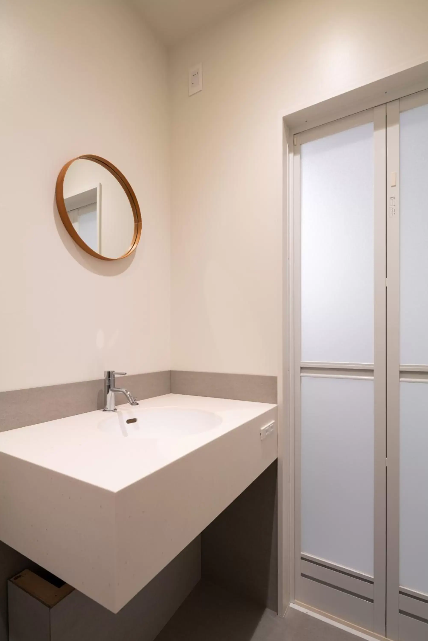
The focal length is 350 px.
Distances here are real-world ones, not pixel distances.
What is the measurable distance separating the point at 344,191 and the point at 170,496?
1298 millimetres

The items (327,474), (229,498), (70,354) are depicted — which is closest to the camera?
(229,498)

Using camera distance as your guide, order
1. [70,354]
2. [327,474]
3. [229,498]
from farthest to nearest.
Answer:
[327,474] > [70,354] > [229,498]

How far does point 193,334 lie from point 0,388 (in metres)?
0.85

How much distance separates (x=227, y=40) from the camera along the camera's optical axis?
5.22ft

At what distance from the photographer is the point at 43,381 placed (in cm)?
112

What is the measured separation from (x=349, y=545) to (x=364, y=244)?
3.94 ft

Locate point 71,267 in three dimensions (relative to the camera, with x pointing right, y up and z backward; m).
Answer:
(-0.51, 0.19, -1.23)

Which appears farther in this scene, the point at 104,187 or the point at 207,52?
the point at 207,52

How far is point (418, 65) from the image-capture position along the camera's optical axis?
3.90 feet

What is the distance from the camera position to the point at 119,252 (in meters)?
1.43

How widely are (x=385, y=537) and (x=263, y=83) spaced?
191cm

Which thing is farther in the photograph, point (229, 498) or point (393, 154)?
point (393, 154)

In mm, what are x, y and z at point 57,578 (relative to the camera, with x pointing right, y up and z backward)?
(-468, -771, -1031)

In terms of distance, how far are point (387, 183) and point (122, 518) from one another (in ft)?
4.60

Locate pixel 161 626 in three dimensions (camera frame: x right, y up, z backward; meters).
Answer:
(-0.21, -1.20, -1.35)

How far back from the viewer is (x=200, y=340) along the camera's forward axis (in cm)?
164

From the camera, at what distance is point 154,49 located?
1.68 m

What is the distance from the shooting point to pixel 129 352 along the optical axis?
1480 mm

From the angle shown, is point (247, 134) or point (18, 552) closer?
point (18, 552)

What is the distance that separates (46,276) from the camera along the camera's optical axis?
114cm

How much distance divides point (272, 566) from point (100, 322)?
124 cm

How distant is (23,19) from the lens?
3.59 ft
